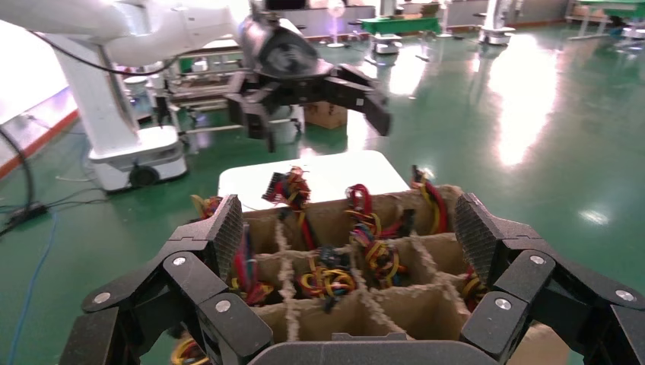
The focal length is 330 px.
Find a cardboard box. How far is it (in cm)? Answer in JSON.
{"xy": [325, 114], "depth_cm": 311.9}
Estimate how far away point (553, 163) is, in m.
2.66
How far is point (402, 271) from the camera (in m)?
0.46
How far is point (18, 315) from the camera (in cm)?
154.3
